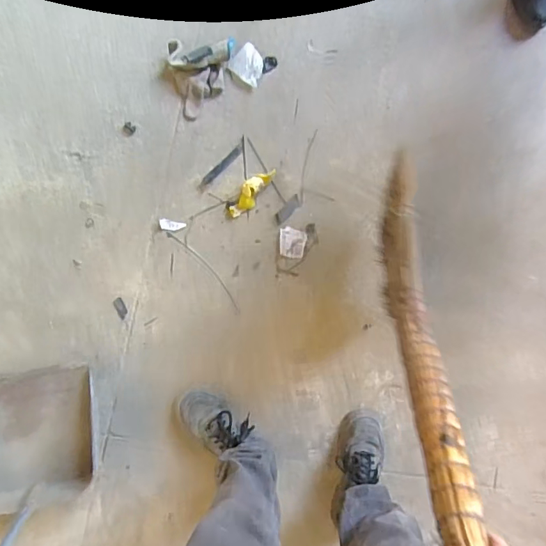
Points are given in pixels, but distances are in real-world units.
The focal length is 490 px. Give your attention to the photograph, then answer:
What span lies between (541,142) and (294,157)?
583 millimetres

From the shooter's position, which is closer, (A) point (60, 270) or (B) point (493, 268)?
(A) point (60, 270)

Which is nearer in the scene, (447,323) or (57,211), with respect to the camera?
(57,211)

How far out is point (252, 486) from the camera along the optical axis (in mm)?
836

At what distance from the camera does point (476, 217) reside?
3.705 feet

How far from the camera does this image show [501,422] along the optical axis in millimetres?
1160

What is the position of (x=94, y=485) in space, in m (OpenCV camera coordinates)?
(-0.385, 0.459, 1.055)

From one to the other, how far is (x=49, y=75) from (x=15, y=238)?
0.34 metres

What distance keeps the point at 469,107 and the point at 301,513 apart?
1002mm

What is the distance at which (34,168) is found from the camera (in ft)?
3.26

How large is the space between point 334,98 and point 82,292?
0.68 meters

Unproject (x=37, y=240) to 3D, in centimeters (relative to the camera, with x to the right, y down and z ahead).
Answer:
(-48.6, -6.8, 100.8)

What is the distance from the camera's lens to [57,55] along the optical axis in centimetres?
98.4

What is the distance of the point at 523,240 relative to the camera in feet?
3.78

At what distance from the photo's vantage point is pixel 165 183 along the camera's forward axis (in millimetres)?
1029

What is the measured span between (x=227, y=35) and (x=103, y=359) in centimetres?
72.8

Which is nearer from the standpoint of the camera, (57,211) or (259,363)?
(57,211)

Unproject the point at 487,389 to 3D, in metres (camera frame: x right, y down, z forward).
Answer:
(0.506, 0.275, 1.151)

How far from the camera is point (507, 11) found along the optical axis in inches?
42.99

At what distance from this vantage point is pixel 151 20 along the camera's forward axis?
98.8 cm
